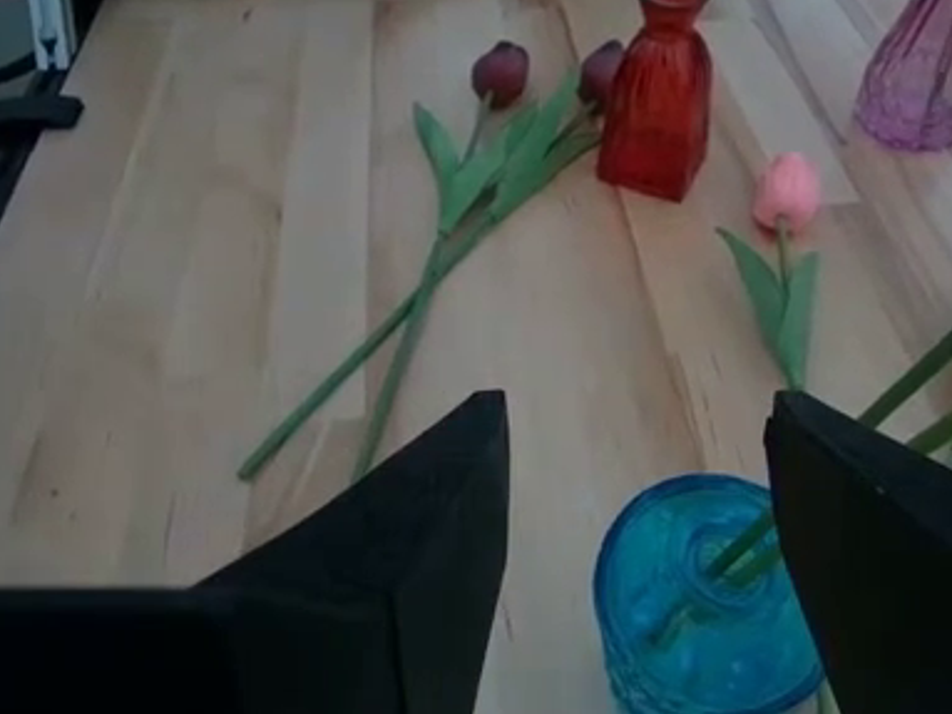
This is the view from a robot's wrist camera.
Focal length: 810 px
If the gripper moves 5 in in the direction it points, is it still short of the teal vase at (707,595), or not?
[a] No
[b] Yes
a
How should I move, left or right, to get my gripper in line with the teal vase at (707,595)?
[a] right
[b] left
a
If I want the jaws centered on the teal vase at (707,595) vertically in the wrist view, how far up or down do I go?
[a] up by 3.8 in
[b] down by 3.8 in
b
